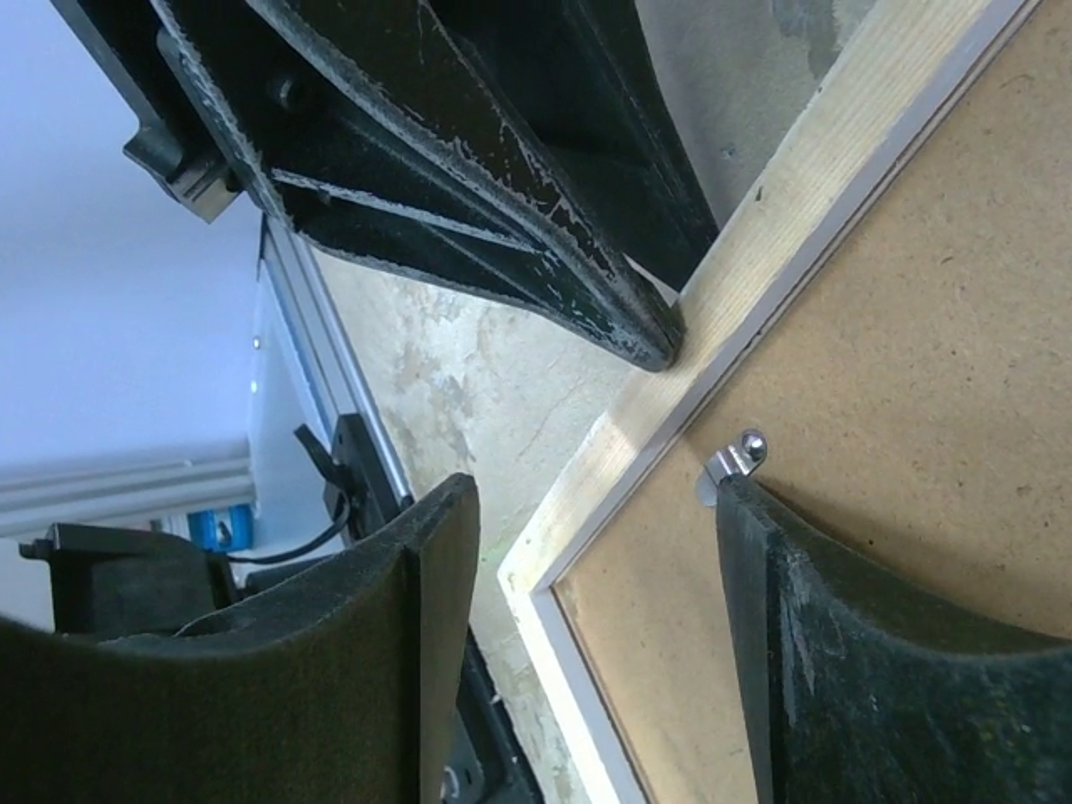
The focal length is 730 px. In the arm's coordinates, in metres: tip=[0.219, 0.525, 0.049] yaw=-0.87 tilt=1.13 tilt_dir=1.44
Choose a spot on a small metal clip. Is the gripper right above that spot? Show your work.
Small metal clip: at (737, 459)
Where the gripper would land: (691, 471)
Gap right in the picture ≈ 0.014 m
Gap up in the picture ≈ 0.006 m
Picture right, in the arm's axes = (cos(yaw), sin(yaw)) = (cos(-0.87), sin(-0.87)) = (0.645, -0.764)
Picture up, in the arm's axes = (-sin(yaw), cos(yaw)) = (0.764, 0.645)
Move = gap right × picture right + gap up × picture up = 0.014 × (0.645, -0.764) + 0.006 × (0.764, 0.645) = (0.014, -0.007) m
Goal = tip + move = (0.219, 0.525) + (0.014, -0.007) = (0.233, 0.518) m
Length of the move = √(0.014² + (-0.007)²) = 0.016 m
Lined up (within 0.02 m)? 0.016 < 0.02, so yes
